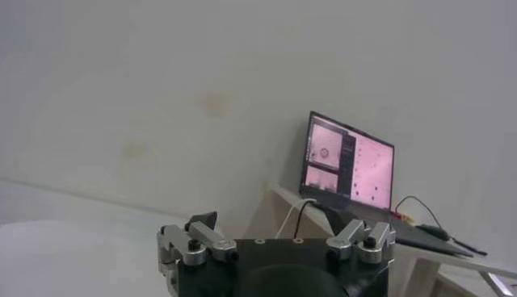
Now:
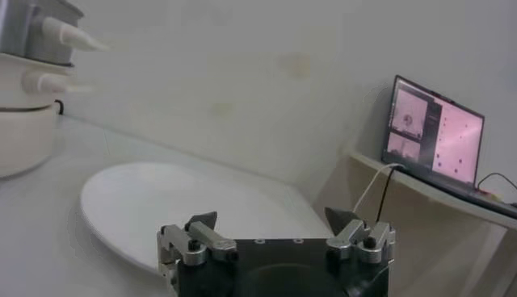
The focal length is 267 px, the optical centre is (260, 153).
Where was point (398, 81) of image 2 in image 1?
[313, 116]
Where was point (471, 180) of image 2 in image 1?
[387, 206]
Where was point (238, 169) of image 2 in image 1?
[157, 212]
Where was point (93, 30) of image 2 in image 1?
out of view
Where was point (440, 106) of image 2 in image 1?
[354, 139]
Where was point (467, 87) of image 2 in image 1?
[377, 120]
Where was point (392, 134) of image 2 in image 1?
[309, 167]
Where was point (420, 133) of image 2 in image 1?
[337, 165]
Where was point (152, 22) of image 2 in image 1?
[52, 63]
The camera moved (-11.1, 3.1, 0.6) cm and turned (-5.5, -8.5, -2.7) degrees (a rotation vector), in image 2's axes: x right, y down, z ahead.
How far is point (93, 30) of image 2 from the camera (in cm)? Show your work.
In image 1: out of view, so can't triangulate
Depth ≈ 61.9 cm
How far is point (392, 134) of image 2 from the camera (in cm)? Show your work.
In image 1: (309, 167)
Lens distortion: small
Corrected for the turn = (309, 167) rotated by (5.5, 8.5, 2.7) degrees = (351, 145)
Disparity in x = 351 - 392 = -41 px
Pixels from centre = 351 - 260 = 91 px
Depth = (focal length · move right - pixels from centre · move ahead) / disparity = (267 · (-11.1) - 91 · 0.6) / (-41) = (-2963.7 - 54.6) / (-41) = -3018.3 / (-41) = 73.6 cm
